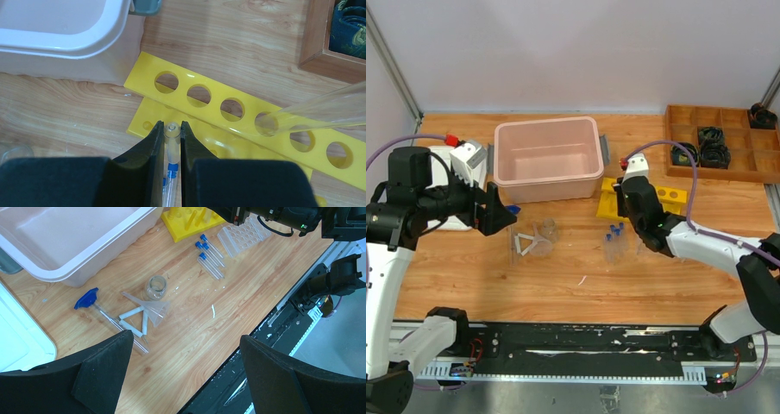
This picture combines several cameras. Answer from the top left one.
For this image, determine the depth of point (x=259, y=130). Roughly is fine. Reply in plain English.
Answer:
Seen from the camera, point (x=259, y=130) lies at a depth of 16 centimetres.
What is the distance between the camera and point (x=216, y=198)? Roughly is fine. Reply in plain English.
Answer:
In camera coordinates, point (x=216, y=198) has a depth of 3 centimetres.
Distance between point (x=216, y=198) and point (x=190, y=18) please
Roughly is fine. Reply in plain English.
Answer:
The Euclidean distance from point (x=216, y=198) to point (x=190, y=18) measures 30 centimetres.
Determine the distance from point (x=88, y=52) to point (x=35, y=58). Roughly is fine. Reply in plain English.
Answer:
The straight-line distance between point (x=88, y=52) and point (x=35, y=58) is 8 centimetres.
